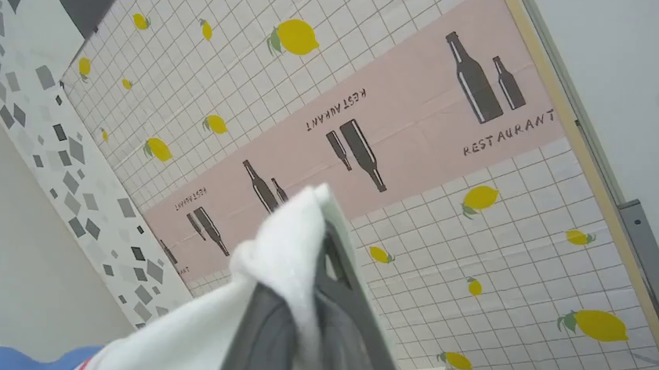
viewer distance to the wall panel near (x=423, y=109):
0.84m
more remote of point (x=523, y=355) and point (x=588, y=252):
Point (x=523, y=355)
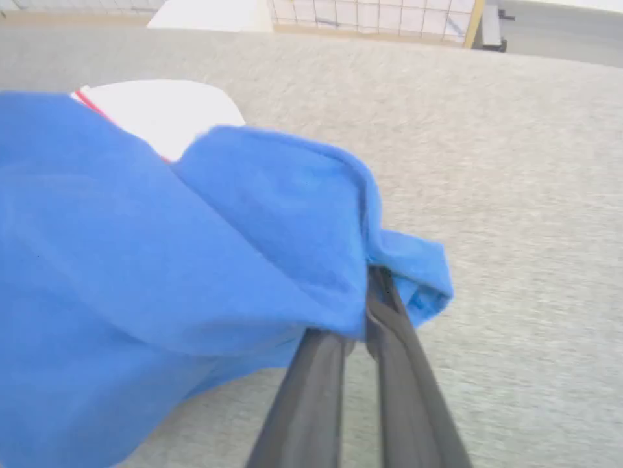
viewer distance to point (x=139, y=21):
0.87m
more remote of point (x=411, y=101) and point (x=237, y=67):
Point (x=237, y=67)
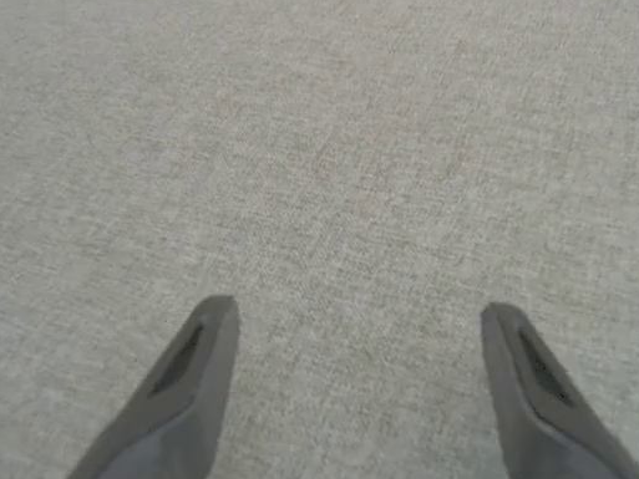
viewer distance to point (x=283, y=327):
0.13m
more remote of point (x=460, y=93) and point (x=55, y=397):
Point (x=460, y=93)
